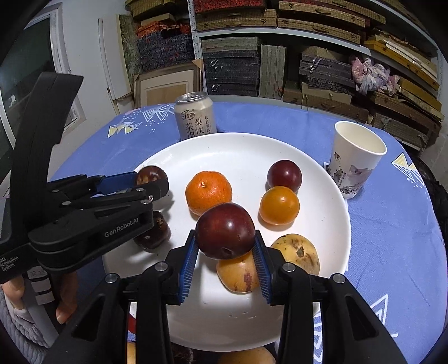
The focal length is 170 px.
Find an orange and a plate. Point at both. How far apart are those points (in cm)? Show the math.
Orange: at (209, 188), depth ≈ 15.7 cm
Plate: at (215, 319), depth ≈ 10.8 cm
Gap across the image ≈ 10.3 cm
Depth gap = 15.7 − 10.8 = 4.9 cm
Total distance = √(gap across the image² + depth gap²) = √(10.3² + 4.9²) = 11.4 cm
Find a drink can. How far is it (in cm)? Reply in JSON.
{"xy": [193, 109], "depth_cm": 23.0}
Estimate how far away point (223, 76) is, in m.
1.020
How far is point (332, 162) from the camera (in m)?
0.184
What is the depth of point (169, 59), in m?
1.034
